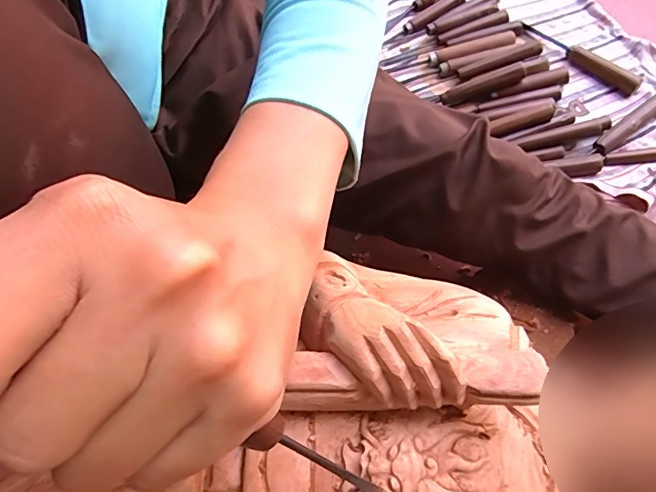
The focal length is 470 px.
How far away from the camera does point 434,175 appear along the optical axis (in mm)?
358

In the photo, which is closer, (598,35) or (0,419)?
(0,419)

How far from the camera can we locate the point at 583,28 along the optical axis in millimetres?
635

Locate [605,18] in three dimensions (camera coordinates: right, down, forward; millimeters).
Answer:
(400, -327, 624)

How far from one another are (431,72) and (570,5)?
0.254 meters

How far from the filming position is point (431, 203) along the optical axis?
1.202ft

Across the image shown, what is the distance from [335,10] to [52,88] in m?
0.130

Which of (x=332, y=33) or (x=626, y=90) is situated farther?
(x=626, y=90)

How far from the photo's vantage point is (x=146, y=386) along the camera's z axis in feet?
0.344

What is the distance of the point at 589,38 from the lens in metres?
0.636

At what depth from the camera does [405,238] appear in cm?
40.1

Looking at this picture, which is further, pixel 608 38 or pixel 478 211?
pixel 608 38

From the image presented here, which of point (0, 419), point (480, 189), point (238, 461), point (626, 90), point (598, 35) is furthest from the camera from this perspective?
point (598, 35)

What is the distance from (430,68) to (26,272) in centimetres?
61.8

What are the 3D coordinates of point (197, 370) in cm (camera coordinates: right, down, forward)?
(-2.7, 2.7, 10.5)

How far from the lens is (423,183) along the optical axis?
36.4 cm

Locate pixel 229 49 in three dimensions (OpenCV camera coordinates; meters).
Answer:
(-0.079, -0.163, 0.397)

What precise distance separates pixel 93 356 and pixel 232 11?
37.6 centimetres

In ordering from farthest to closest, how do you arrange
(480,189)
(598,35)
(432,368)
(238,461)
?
(598,35) → (480,189) → (238,461) → (432,368)

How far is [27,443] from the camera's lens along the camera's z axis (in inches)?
3.79

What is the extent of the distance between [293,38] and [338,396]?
0.526 ft

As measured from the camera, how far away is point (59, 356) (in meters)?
0.097

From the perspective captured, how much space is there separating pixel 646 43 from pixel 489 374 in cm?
63.3
